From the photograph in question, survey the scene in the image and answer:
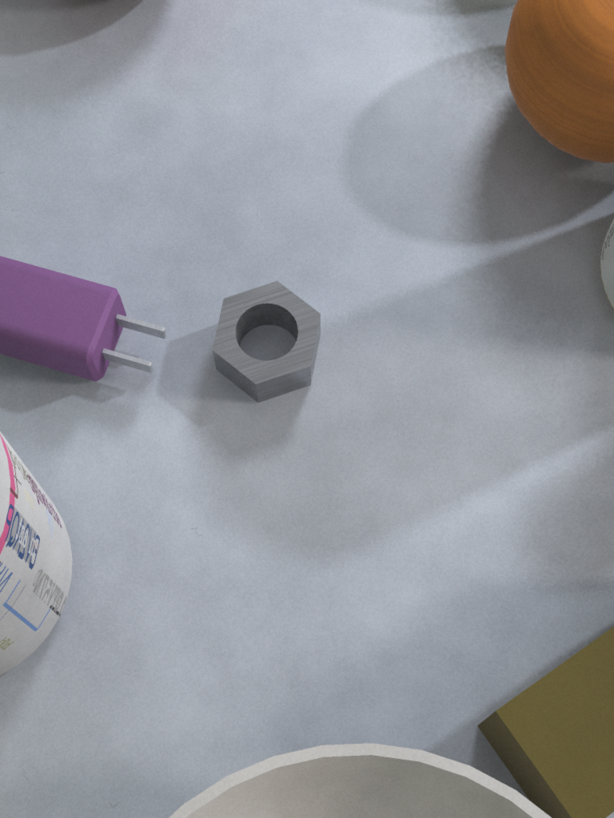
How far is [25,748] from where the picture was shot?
362 millimetres

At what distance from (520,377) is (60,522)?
15.6 centimetres

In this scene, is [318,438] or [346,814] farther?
[318,438]

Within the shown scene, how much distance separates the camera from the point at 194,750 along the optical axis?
0.361 metres

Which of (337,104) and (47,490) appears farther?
(337,104)

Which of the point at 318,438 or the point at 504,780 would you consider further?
the point at 318,438

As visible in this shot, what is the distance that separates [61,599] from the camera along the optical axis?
0.365m

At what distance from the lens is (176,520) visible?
0.386 metres

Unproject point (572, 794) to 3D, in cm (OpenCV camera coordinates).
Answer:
(7.0, 10.2, 31.9)

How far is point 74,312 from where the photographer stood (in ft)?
1.265

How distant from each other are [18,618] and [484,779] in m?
0.133

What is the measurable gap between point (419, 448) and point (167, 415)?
0.273ft

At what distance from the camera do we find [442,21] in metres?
0.452

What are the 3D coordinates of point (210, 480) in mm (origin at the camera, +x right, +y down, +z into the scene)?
(-31, 23, 390)

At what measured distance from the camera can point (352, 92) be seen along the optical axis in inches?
17.38

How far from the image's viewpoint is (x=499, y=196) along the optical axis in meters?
0.426

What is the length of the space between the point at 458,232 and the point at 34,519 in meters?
0.183

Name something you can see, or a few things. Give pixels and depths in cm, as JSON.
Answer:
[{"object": "plug", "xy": [64, 321], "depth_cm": 38.5}]
